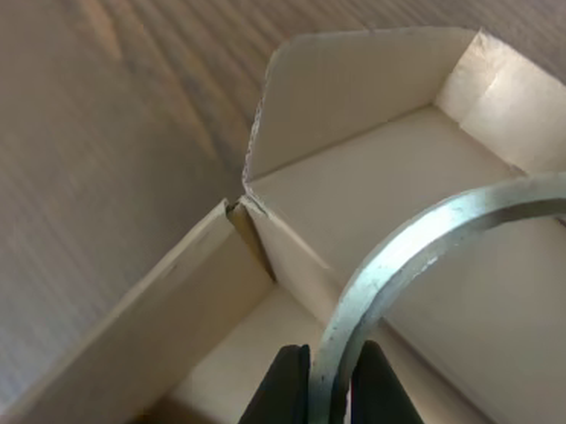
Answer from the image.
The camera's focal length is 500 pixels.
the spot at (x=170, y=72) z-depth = 253 mm.
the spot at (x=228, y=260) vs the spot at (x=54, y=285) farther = The spot at (x=54, y=285).
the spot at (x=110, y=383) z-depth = 149 mm.
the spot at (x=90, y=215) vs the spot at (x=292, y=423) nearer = The spot at (x=292, y=423).
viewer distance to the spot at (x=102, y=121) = 248 mm.
